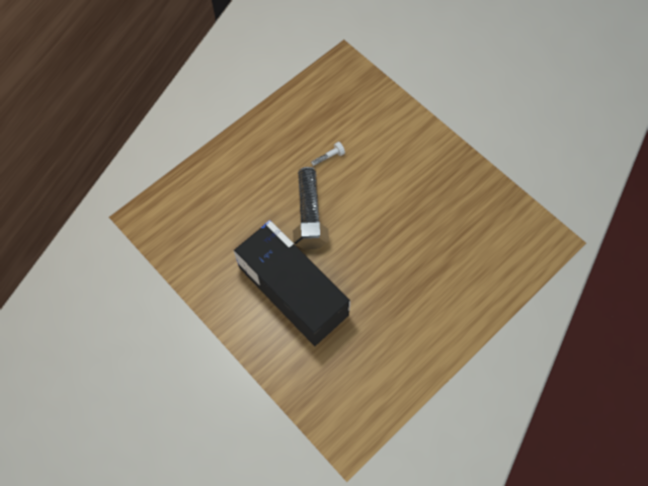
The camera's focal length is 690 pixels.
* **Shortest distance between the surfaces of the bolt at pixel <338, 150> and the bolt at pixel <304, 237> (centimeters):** 1.1 cm
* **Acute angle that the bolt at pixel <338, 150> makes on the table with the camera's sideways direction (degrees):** 32 degrees
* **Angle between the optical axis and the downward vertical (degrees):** 24 degrees
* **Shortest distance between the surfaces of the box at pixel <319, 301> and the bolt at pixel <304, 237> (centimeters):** 0.9 cm
